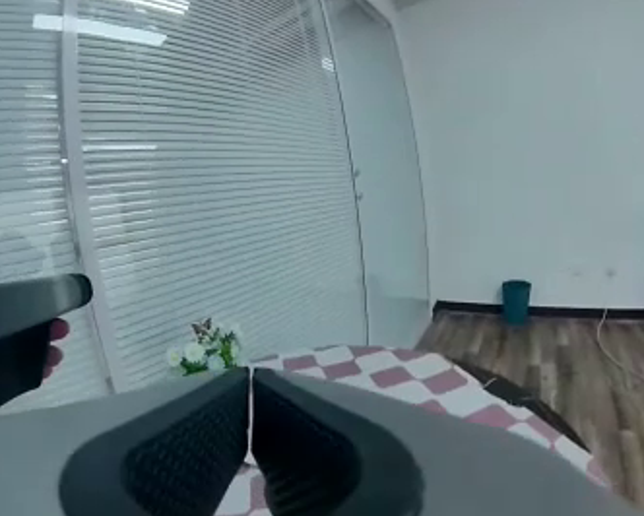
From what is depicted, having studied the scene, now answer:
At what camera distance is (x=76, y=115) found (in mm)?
414

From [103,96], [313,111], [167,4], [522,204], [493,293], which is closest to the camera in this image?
[103,96]

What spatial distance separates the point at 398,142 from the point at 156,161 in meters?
1.632

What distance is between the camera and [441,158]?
225.1cm

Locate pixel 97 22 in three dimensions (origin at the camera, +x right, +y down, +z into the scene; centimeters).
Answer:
(-48.4, -53.9, 41.6)

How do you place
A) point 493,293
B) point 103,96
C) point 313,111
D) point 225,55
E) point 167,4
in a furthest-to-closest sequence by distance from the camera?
1. point 493,293
2. point 313,111
3. point 225,55
4. point 167,4
5. point 103,96

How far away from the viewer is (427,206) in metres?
2.385

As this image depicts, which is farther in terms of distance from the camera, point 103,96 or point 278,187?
point 278,187

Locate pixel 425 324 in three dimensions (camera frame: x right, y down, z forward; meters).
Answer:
(0.824, 0.528, 2.335)

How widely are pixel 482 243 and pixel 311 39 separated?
75.95 inches

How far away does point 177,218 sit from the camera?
641mm

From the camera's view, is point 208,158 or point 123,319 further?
point 208,158

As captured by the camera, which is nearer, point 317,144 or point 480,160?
point 317,144

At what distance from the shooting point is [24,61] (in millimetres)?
311

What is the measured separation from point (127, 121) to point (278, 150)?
1.657 ft

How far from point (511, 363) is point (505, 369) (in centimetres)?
7.6

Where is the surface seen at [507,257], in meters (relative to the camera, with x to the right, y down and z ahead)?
(1.442, 0.013, 2.202)

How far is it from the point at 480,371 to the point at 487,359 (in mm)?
1436

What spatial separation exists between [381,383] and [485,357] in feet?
5.097

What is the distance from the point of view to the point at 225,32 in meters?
0.727

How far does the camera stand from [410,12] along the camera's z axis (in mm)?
2028

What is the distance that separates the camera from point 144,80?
0.538 meters

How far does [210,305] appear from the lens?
2.393 ft
